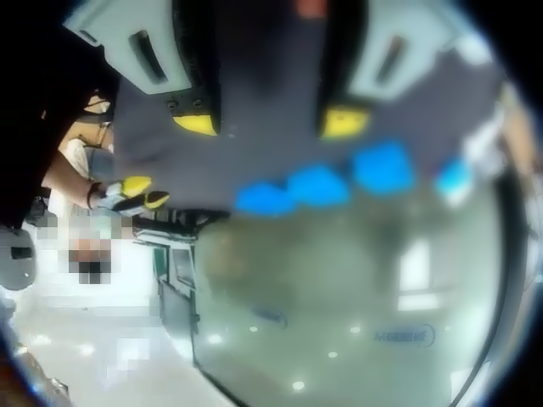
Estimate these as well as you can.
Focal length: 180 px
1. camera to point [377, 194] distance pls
54.5 cm
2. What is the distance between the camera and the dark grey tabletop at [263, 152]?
34.5 cm
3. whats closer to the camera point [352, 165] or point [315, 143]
point [315, 143]
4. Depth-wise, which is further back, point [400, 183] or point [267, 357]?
point [267, 357]
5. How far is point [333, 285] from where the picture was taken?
59.7 cm
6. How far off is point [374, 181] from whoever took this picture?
38.2 cm
